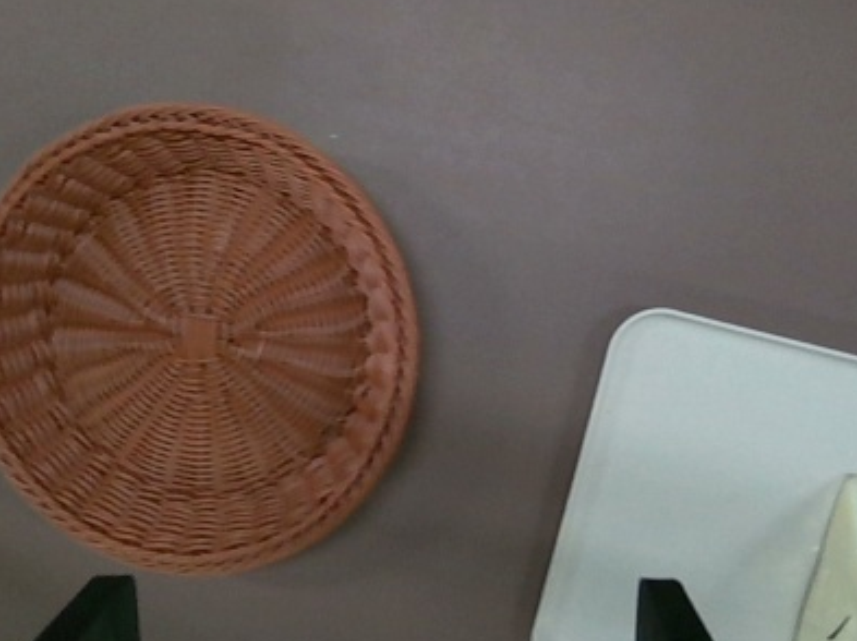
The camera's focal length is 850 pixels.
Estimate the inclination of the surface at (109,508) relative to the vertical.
35°
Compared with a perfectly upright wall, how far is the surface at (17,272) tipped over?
31°
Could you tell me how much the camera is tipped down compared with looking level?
83°
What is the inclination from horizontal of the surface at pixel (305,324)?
3°
